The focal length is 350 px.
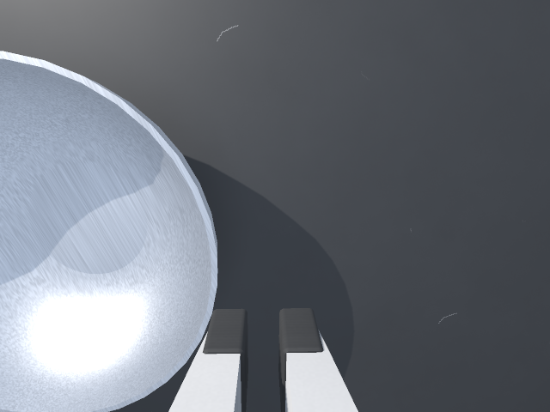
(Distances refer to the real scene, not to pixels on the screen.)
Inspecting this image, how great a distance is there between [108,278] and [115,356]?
5.2cm

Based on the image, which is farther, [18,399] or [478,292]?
[478,292]

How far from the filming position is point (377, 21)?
0.670 ft

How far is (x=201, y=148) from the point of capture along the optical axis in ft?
0.735

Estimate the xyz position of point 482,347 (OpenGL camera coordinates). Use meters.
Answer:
(0.159, -0.108, -0.266)

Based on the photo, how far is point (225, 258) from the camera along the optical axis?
0.805 feet

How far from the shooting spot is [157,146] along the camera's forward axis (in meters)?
0.193

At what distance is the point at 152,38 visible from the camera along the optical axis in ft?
0.676

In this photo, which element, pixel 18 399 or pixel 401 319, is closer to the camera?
pixel 18 399

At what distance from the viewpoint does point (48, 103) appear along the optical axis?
19.1 cm

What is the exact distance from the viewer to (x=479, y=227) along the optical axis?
24.0 centimetres

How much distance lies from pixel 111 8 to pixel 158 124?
2.74 inches

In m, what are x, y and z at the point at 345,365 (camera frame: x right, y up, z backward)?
(0.055, -0.124, -0.270)

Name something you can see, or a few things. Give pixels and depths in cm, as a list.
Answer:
- bowl (94,245): 23.8 cm

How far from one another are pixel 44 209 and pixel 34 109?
70 millimetres

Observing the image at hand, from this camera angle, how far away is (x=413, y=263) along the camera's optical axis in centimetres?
24.7

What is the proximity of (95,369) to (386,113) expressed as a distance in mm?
244
